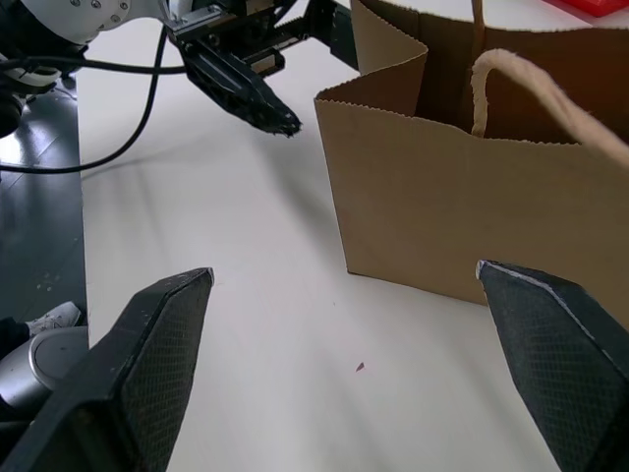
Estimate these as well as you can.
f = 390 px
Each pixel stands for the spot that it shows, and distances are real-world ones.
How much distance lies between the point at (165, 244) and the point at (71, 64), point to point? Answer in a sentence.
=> Measured point to point, the point at (165, 244) and the point at (71, 64) are 14.4 cm apart.
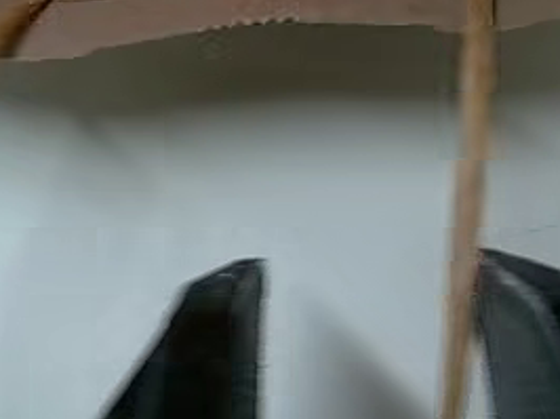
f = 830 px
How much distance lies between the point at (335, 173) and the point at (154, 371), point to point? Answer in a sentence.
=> Measured point to point, the point at (335, 173) and the point at (154, 371) are 7.2 cm apart.
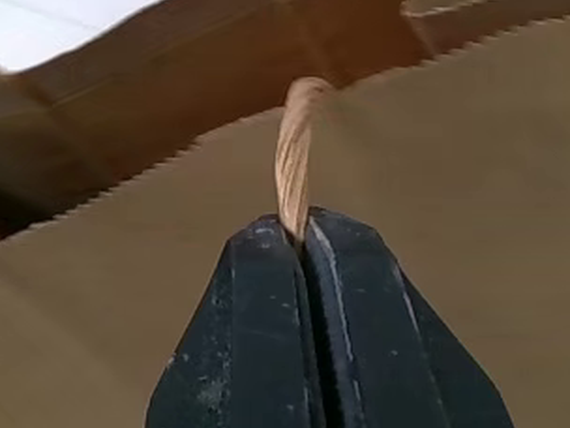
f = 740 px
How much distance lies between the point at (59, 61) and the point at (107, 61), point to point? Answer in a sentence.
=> Measured point to point, the point at (59, 61) and the point at (107, 61) are 1.3 cm apart.
